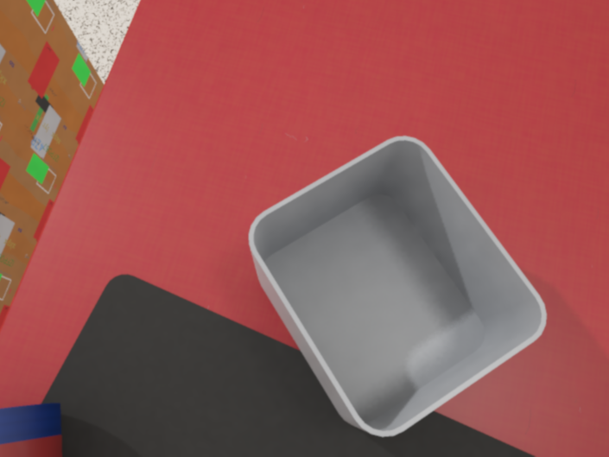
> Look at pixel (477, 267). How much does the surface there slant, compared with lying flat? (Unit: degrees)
90 deg
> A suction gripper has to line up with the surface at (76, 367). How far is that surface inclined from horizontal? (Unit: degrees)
0 deg
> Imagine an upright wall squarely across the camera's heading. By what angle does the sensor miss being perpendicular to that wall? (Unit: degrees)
17 deg
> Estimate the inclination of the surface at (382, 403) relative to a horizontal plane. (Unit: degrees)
0 deg
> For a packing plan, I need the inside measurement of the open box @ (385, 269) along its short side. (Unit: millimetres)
93 millimetres
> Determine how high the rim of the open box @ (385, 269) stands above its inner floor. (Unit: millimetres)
74 millimetres
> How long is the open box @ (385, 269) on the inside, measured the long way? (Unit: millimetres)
107 millimetres
